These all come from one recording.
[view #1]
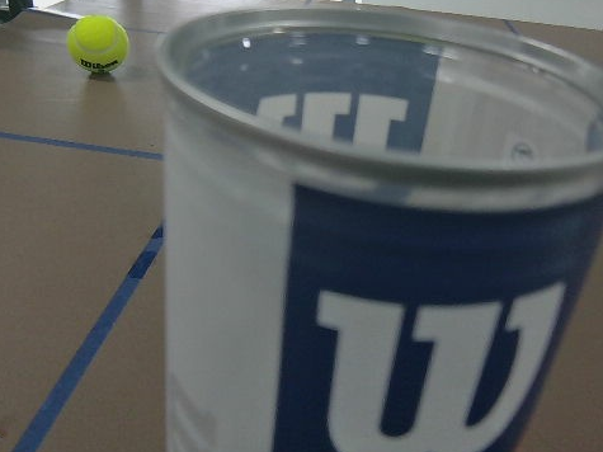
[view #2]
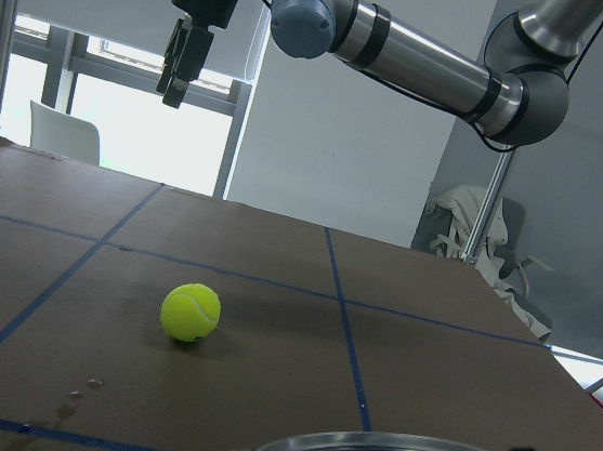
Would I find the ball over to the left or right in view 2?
left
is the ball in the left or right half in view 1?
left
